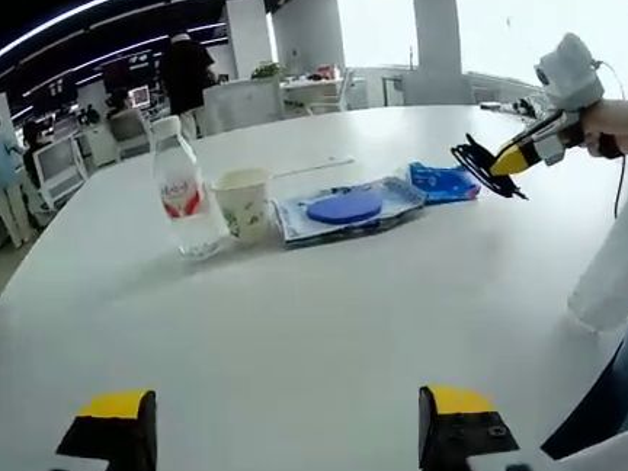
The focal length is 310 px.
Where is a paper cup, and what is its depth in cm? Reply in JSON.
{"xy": [240, 191], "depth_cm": 34.1}
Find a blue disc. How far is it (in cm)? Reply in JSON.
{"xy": [351, 208], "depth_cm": 40.9}
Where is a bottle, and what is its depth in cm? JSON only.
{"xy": [185, 198], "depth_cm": 32.8}
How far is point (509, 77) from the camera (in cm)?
167.7
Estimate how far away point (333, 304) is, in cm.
28.6
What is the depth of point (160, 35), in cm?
444.1
